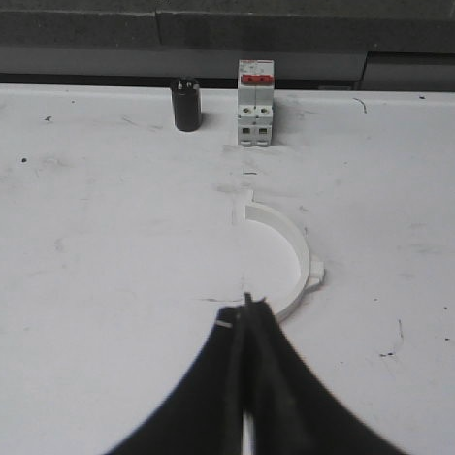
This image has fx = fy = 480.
The estimated width of the black cylinder is 3cm.
In reality, the breaker is 3cm wide.
The estimate for the length of the breaker is 8cm.
Measured along its longest side, the black cylinder is about 6cm.
